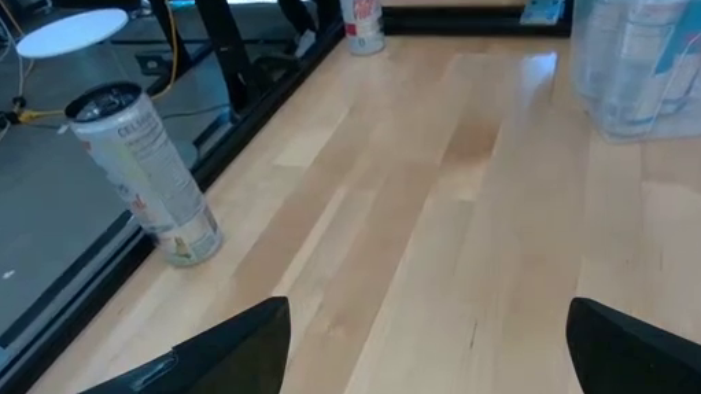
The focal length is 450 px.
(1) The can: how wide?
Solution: 2.2 inches
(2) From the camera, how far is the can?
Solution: 13.0 inches
